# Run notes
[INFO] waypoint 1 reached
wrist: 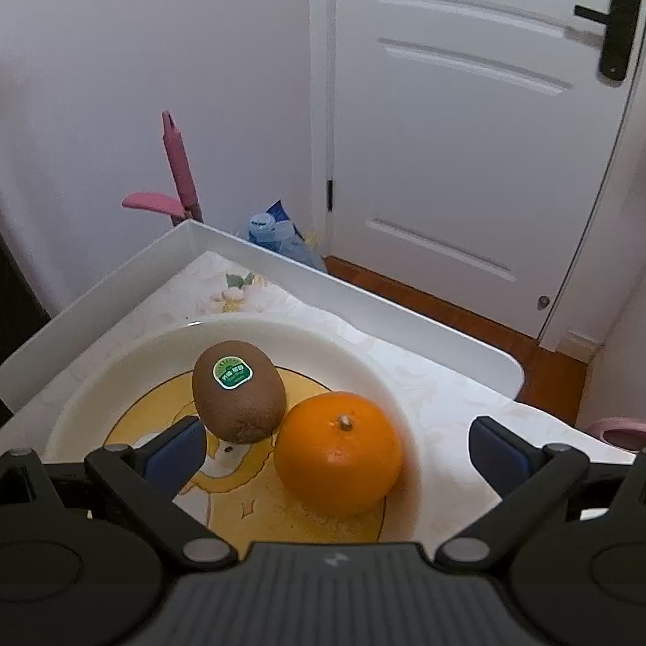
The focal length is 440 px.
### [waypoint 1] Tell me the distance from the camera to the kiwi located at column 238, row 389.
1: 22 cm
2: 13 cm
1

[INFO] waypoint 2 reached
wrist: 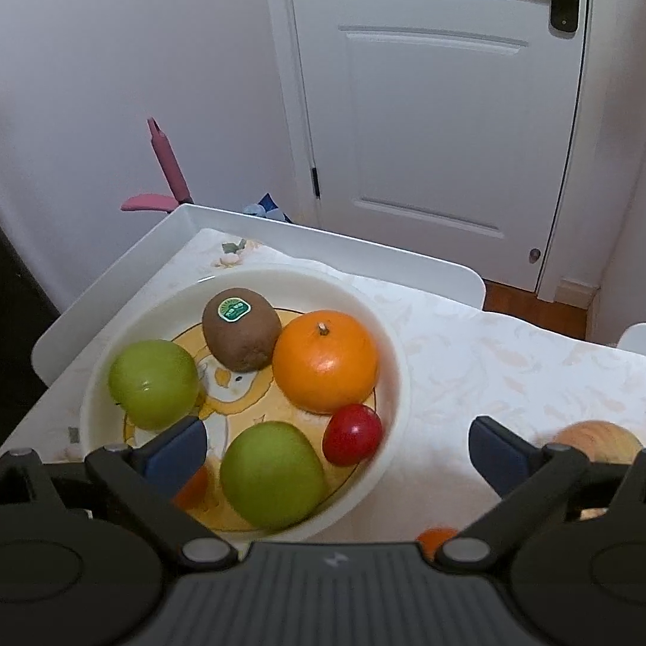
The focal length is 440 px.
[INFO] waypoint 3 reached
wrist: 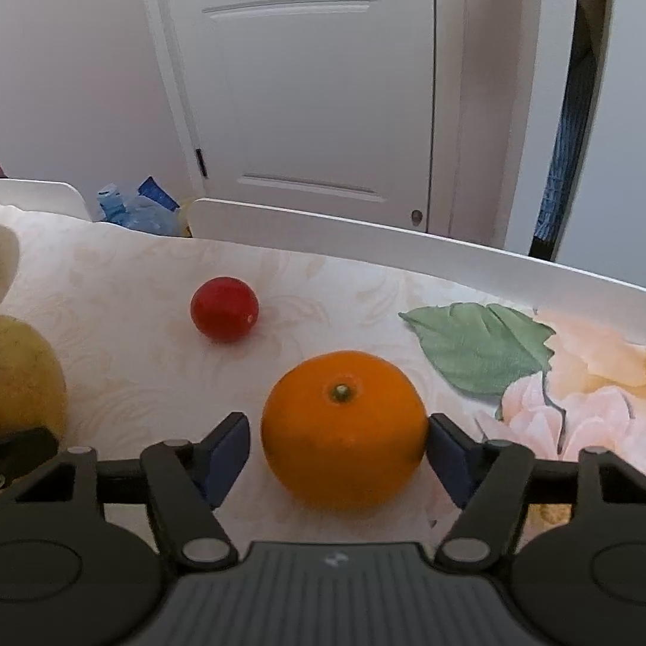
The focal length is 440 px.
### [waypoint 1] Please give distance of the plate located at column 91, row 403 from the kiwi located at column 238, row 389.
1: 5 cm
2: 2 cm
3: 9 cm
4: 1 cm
3

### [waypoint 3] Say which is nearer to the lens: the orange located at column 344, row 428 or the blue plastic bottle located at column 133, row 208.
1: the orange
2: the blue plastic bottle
1

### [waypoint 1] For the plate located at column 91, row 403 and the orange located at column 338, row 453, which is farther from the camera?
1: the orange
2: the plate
2

